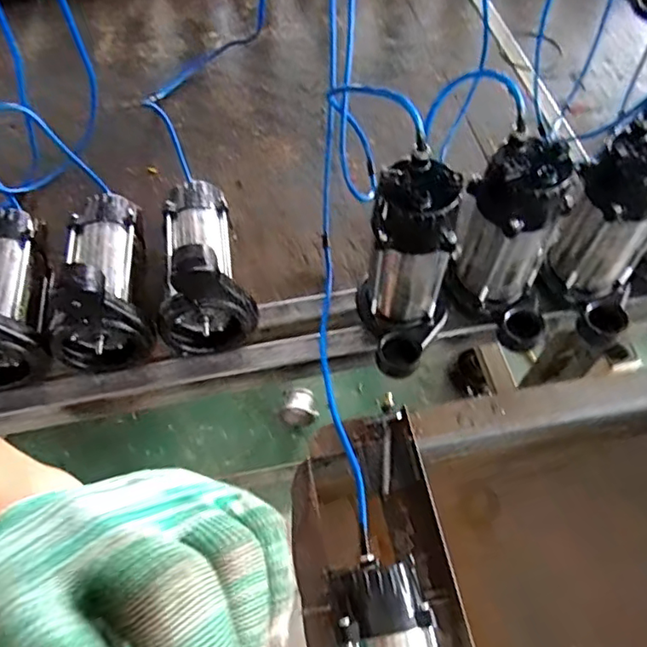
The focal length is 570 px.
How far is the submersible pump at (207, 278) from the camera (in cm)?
73.8
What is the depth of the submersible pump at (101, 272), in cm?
72.6
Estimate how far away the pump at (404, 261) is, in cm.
67.6
